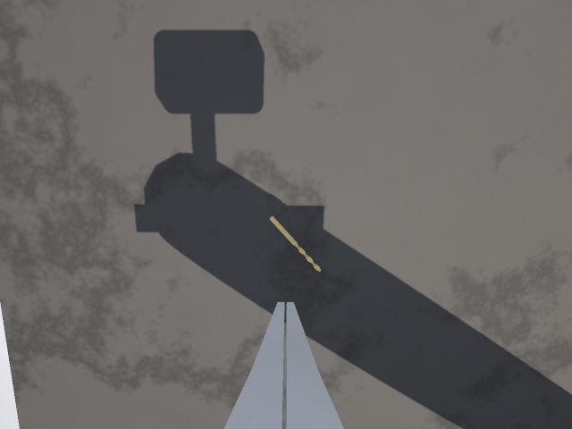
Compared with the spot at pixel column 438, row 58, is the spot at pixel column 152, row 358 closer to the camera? Nope.
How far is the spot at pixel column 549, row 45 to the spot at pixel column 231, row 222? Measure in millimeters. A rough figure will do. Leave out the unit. 275
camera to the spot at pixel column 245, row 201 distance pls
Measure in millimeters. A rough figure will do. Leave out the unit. 262
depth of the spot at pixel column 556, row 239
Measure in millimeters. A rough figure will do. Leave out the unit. 270
